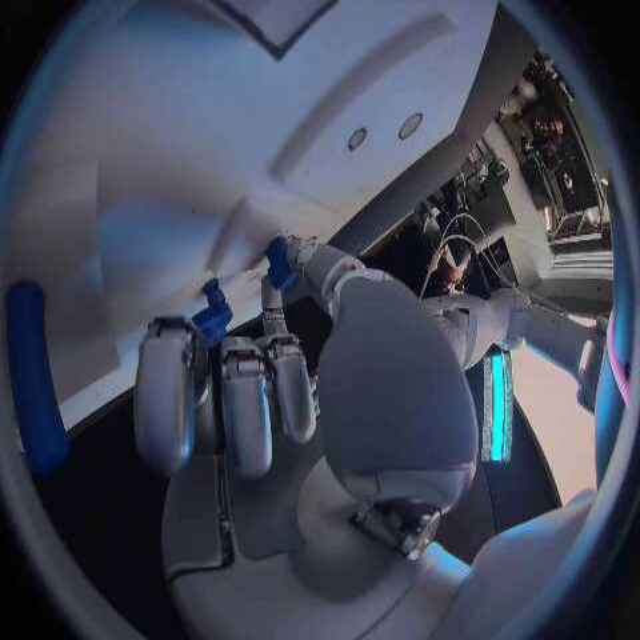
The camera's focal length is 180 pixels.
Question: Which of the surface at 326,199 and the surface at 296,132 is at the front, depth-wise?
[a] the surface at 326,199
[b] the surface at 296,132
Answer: [b]

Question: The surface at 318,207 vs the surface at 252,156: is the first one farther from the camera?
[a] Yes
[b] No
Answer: [a]

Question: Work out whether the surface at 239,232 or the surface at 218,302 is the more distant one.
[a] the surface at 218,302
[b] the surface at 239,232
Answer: [a]

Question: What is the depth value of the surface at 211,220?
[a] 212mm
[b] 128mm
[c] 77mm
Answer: [c]

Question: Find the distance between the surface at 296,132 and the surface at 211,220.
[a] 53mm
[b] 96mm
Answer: [a]

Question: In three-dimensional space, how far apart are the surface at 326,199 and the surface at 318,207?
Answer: 9mm

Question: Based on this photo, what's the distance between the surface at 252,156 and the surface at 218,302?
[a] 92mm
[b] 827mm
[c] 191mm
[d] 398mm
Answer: [a]

